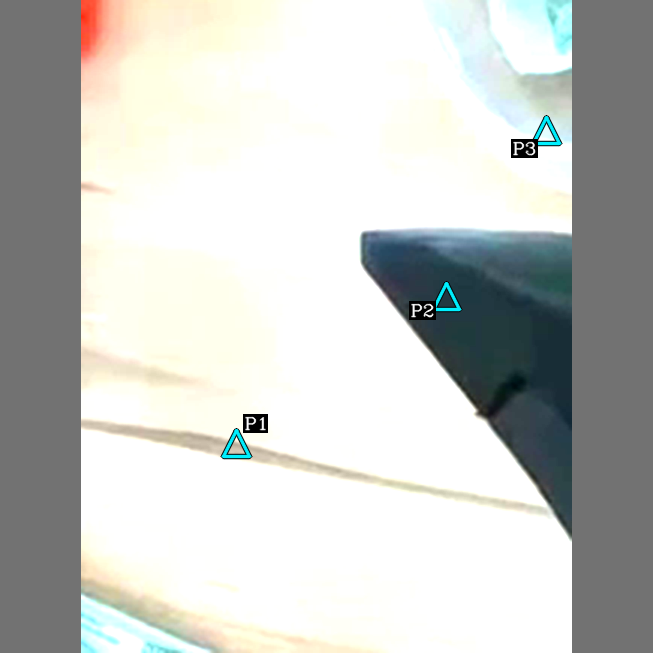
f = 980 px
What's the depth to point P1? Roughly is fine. 21cm
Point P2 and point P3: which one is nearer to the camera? point P2
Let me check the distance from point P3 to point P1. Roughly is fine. 9cm
